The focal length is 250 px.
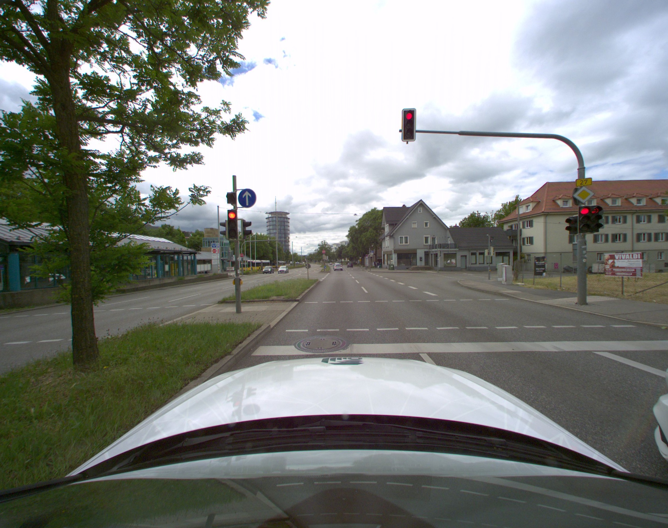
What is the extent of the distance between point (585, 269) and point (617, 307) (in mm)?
3817

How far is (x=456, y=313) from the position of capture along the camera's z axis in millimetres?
7388

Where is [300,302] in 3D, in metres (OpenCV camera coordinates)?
(-1.52, 1.56, 9.81)

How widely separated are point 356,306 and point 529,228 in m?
47.2

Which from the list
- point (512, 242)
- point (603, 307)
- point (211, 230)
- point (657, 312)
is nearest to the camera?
point (657, 312)

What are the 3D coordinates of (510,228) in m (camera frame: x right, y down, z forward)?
(32.60, -6.45, 47.55)

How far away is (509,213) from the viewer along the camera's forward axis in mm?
53878

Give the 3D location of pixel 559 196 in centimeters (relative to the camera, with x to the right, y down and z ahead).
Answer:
(3574, -1052, 4043)

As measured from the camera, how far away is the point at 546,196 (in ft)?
136

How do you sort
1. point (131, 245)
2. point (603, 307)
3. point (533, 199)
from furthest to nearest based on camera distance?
point (533, 199), point (603, 307), point (131, 245)

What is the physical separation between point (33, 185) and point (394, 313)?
24.2 feet

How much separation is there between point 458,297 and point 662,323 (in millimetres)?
5536

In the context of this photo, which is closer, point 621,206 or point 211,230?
point 621,206

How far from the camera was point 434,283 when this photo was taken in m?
17.8

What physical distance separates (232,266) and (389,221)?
161 feet

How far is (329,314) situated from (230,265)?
68.2 meters

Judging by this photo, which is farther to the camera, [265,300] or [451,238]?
[451,238]

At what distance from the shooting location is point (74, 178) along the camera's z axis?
9.19 feet

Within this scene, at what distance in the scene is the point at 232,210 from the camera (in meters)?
7.55

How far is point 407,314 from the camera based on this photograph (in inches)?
290

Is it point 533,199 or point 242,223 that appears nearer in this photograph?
point 242,223

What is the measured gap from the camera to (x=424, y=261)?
43.6 metres

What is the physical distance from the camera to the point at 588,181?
8.15 m
